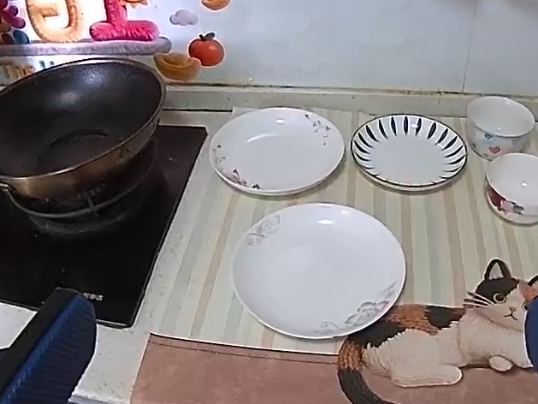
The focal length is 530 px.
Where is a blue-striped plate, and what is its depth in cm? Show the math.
Location: (407, 150)
Edges: (351, 153), (467, 153)
Apparent span = 467 - 351 = 116 px
Real span ~ 18.4 cm
Distance = focal length * real span / apparent span = 530 * 18.4 / 116 = 84.1 cm
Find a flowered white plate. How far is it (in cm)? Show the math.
Location: (277, 150)
Edges: (209, 152), (345, 152)
Apparent span = 345 - 209 = 136 px
Real span ~ 21.2 cm
Distance = focal length * real span / apparent span = 530 * 21.2 / 136 = 82.6 cm
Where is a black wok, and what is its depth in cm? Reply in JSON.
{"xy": [66, 128], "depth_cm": 77.2}
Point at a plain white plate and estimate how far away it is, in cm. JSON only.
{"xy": [317, 269], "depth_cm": 64.8}
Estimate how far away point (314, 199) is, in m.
0.750
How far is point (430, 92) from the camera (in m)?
0.895
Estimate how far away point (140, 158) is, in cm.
71.4
